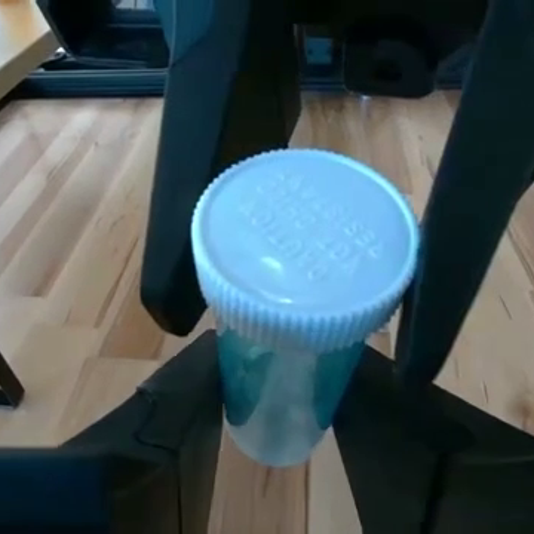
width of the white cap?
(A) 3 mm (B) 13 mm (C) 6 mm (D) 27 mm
(D)
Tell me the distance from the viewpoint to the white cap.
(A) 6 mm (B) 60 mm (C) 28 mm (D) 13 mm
(B)
